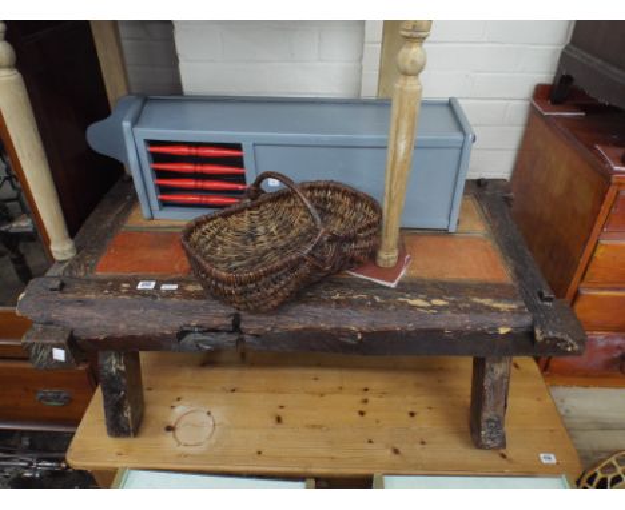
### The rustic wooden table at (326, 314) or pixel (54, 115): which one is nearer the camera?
the rustic wooden table at (326, 314)

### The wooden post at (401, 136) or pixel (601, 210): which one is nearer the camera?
the wooden post at (401, 136)

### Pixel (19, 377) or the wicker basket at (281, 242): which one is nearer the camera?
the wicker basket at (281, 242)

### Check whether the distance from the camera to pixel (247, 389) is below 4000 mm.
yes

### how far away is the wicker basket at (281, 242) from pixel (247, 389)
15.2 in

